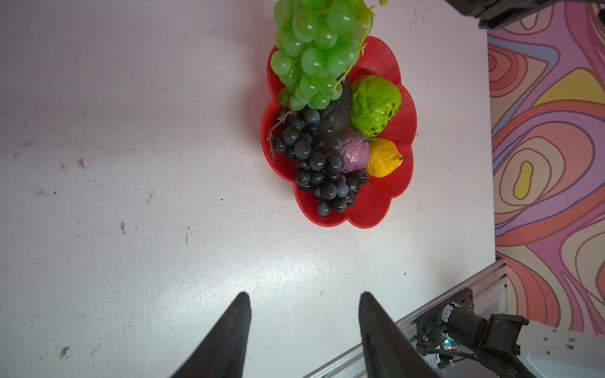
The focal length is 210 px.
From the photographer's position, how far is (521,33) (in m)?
0.540

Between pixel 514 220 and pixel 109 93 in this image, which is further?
pixel 514 220

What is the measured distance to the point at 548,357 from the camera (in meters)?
0.298

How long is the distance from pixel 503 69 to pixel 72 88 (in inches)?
34.42

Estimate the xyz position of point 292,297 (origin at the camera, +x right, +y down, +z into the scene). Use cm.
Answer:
(-1.6, 14.4, 29.1)

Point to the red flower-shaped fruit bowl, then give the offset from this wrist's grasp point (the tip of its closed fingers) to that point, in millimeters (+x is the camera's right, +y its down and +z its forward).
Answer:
(386,66), offset (122, -215, 217)

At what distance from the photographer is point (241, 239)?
258 mm

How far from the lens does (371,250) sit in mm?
361

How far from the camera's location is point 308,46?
0.173 metres

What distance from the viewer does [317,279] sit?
0.310 meters

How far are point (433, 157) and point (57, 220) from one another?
0.556m

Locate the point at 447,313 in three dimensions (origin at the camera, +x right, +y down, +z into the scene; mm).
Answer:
(295, 247, 436)

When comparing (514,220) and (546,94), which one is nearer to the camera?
(546,94)

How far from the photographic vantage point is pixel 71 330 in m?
0.188

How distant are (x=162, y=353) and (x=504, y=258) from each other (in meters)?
0.828

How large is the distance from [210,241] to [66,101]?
0.173 m

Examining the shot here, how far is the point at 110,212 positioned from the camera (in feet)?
0.656

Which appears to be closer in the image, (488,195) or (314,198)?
(314,198)
